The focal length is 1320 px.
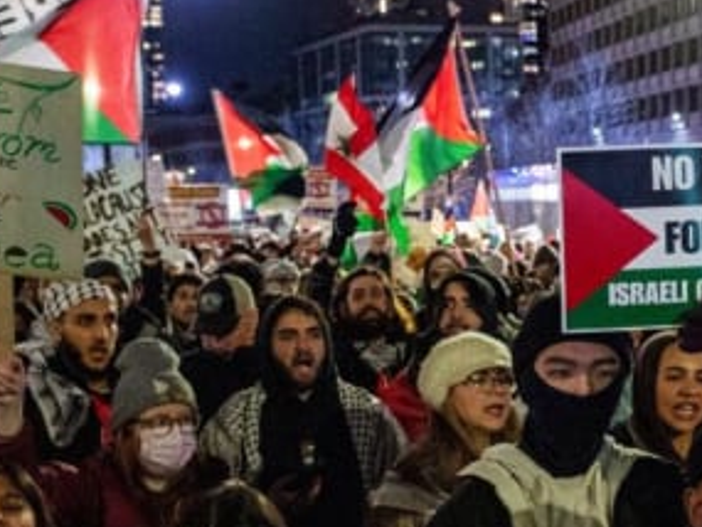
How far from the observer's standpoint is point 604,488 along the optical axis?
3.53m

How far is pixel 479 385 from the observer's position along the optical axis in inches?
165

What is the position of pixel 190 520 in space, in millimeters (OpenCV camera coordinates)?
(-411, 673, 3567)

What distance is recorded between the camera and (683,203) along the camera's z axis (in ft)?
14.2

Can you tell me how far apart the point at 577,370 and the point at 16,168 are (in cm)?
224

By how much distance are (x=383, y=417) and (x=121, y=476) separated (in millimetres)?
1125

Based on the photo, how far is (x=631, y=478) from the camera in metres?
3.56

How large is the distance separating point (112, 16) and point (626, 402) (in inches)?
215

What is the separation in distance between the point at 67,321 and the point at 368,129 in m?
6.97

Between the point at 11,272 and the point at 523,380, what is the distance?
74.1 inches

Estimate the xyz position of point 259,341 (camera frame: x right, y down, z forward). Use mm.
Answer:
(-341, 297, 5172)

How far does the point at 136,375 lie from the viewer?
4448mm

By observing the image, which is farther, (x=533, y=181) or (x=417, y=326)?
(x=533, y=181)

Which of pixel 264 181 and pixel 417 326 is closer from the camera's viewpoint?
pixel 417 326

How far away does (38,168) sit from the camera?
193 inches

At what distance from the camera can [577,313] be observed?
3962 mm

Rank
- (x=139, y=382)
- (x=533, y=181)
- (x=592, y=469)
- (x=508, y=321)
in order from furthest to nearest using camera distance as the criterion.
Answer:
(x=533, y=181) > (x=508, y=321) > (x=139, y=382) > (x=592, y=469)

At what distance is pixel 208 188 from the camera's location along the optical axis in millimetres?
22632

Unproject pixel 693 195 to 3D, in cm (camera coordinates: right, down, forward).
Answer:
(116, -23, 435)

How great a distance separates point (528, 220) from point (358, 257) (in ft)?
87.3

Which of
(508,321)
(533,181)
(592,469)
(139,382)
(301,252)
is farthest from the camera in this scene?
(533,181)

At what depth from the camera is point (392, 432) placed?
5113 mm

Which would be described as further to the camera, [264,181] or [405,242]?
[264,181]
